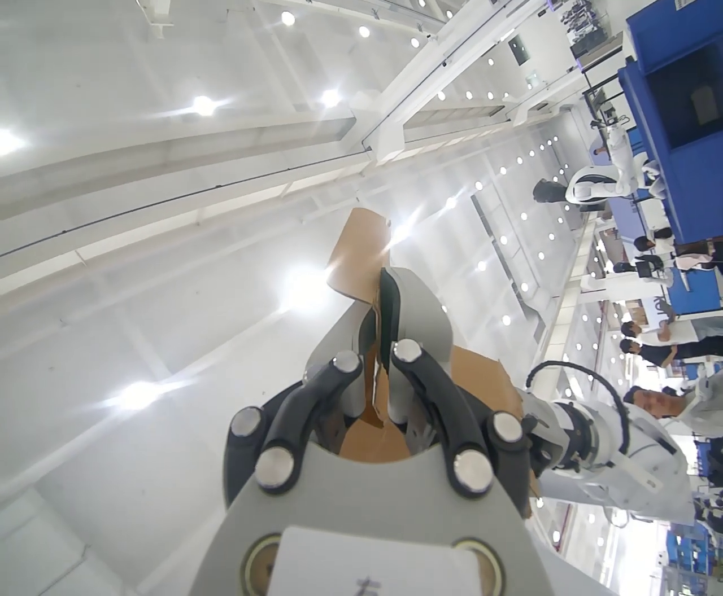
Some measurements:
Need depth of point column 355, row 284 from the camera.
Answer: 4.6 in
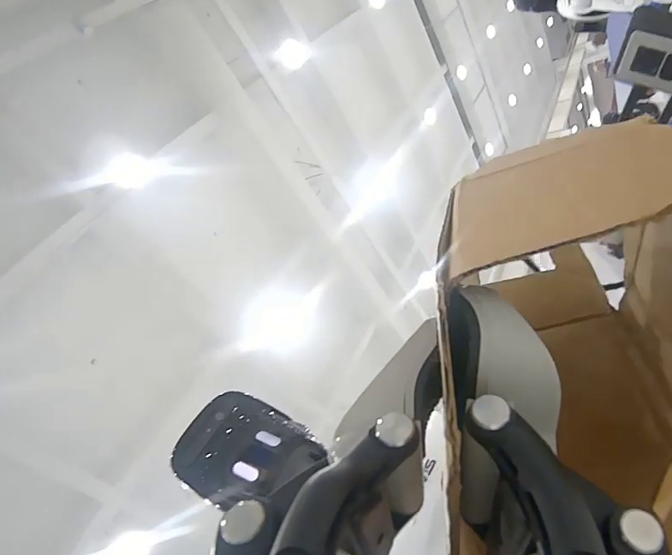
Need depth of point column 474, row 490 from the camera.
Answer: 3.1 in
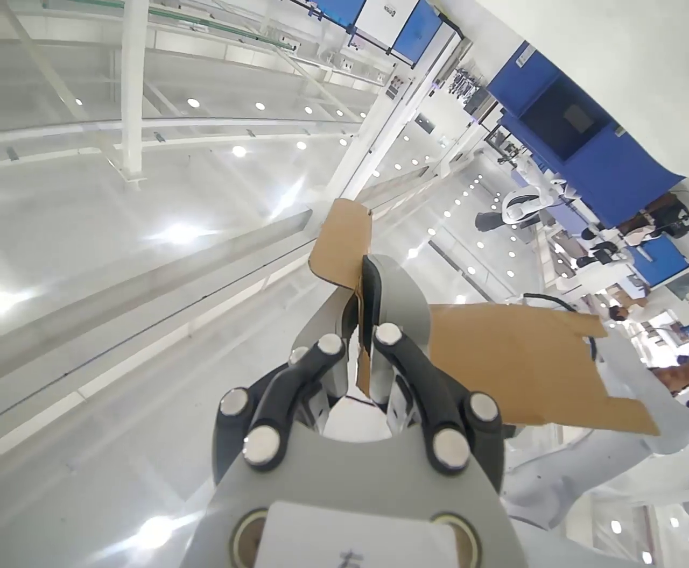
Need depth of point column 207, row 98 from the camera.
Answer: 186.2 in
